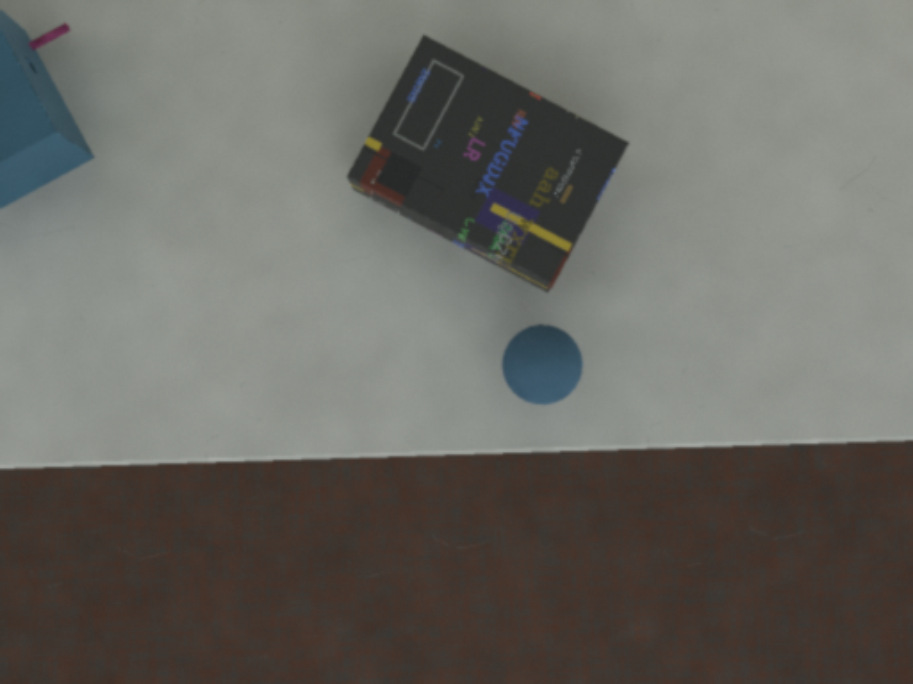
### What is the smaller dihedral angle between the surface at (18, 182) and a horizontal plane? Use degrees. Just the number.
90

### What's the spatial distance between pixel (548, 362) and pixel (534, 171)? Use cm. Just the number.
9.2

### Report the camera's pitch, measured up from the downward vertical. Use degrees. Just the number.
3

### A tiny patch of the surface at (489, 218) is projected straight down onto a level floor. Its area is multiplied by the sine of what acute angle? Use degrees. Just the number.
90

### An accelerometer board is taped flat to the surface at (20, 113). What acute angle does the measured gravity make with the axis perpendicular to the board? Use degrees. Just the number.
0

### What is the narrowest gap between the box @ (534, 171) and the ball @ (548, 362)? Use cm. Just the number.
1.8

